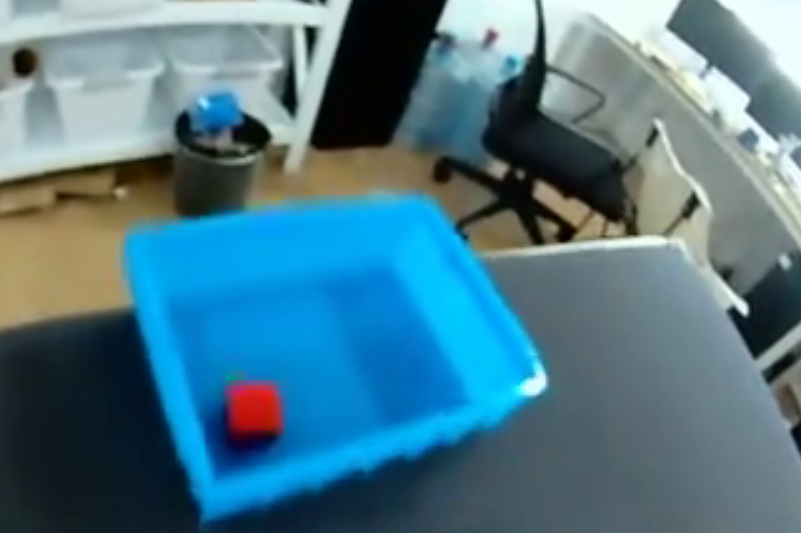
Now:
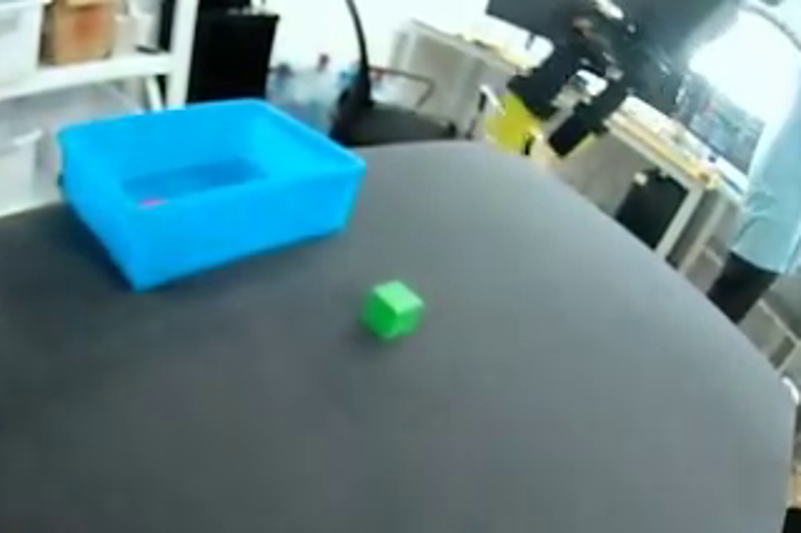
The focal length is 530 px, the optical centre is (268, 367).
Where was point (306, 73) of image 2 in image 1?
[470, 47]
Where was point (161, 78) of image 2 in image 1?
[311, 30]
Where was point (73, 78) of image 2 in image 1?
[208, 15]
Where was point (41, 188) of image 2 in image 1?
[153, 126]
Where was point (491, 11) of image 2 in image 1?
[672, 26]
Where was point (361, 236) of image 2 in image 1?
[510, 441]
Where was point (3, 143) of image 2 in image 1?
[117, 75]
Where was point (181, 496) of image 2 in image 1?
out of view
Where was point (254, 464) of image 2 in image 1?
out of view
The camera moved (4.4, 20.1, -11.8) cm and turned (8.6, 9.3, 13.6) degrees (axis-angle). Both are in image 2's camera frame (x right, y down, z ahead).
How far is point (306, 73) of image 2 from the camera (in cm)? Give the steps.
In image 1: (470, 47)
Lens distortion: too large to triangulate
Estimated depth ≈ 202.5 cm
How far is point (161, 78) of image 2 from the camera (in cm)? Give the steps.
In image 1: (311, 30)
Lens distortion: too large to triangulate
Estimated depth ≈ 154.3 cm
